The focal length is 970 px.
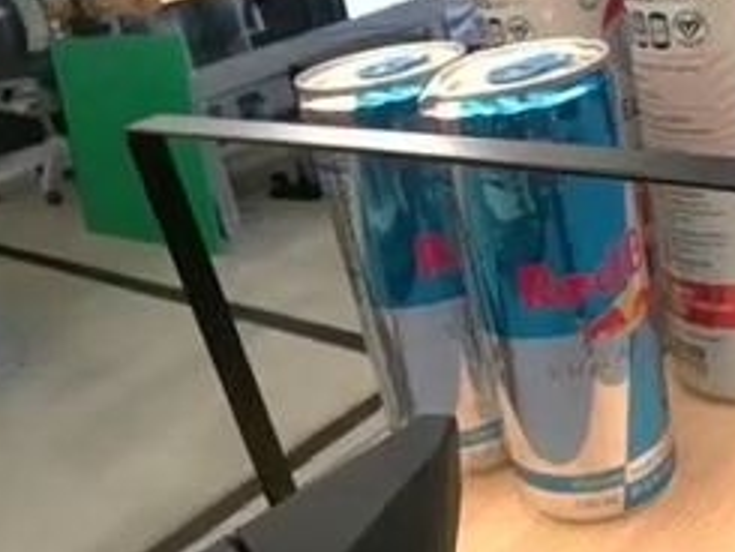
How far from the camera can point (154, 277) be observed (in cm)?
340.5

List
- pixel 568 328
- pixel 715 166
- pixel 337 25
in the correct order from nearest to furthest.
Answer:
pixel 715 166 → pixel 568 328 → pixel 337 25

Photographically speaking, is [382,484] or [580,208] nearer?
[382,484]

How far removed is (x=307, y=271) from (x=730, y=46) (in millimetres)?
2586

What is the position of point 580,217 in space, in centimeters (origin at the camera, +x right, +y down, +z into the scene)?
(5.6, -1.5, 24.9)

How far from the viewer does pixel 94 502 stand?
217.4 cm

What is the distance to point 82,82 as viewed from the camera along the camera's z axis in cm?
328.9

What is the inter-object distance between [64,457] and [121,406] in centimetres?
21.2

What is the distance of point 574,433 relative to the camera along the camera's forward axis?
0.933 feet

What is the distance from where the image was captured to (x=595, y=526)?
294 millimetres

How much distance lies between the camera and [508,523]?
1.020 feet

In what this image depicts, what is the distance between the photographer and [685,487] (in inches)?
11.64

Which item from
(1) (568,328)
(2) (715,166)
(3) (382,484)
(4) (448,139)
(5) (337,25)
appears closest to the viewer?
(3) (382,484)

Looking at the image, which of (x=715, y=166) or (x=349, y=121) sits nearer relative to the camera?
(x=715, y=166)

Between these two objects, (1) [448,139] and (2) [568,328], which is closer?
(1) [448,139]

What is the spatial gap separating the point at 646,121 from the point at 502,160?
126 mm

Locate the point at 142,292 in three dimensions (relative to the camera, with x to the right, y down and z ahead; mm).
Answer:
(-686, 53, 3305)

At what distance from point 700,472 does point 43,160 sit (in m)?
3.989

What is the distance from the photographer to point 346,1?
340.2cm

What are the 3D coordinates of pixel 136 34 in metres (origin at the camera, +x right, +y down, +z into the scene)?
(-0.652, -0.708, 3.065)

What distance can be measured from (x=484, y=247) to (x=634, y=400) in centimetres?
6.7

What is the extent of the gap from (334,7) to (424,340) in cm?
322.9

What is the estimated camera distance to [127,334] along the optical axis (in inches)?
118.69
